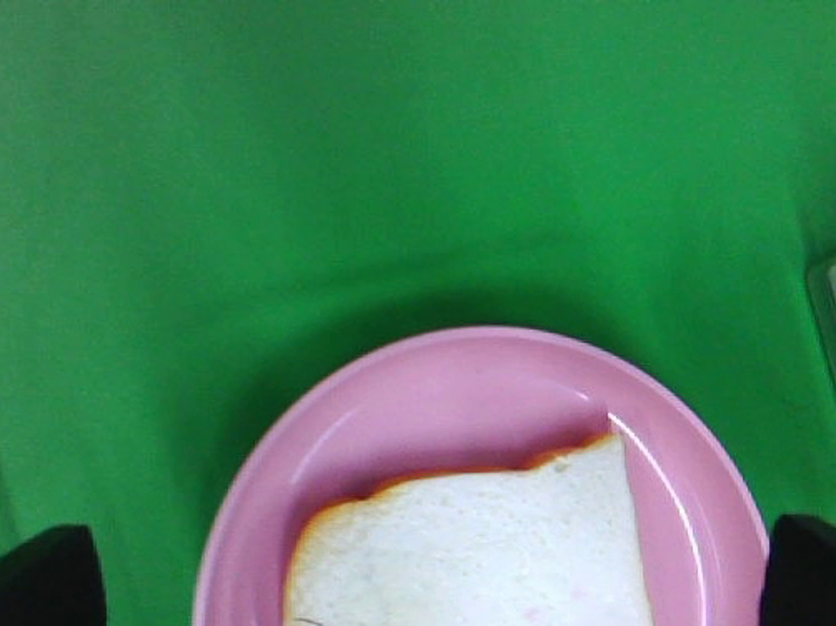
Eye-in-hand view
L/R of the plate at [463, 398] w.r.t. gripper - Right
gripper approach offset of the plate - 7.1 inches
